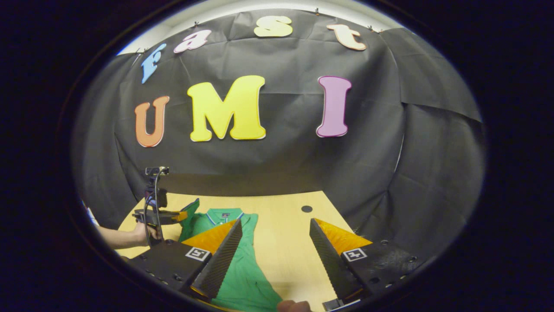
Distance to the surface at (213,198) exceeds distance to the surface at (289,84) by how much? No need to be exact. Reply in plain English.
Along the depth axis, the surface at (213,198) lies beyond the surface at (289,84) by 16 centimetres.

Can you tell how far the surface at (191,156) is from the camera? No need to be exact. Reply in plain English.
The camera depth at the surface at (191,156) is 58 centimetres.

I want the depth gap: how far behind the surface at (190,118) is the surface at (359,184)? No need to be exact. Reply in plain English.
Compared with the surface at (190,118), the surface at (359,184) is farther from the lens by 14 centimetres.

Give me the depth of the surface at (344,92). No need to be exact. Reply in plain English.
The surface at (344,92) has a depth from the camera of 49 centimetres.

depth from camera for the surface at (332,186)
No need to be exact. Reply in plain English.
Measured from the camera, the surface at (332,186) is 70 centimetres away.

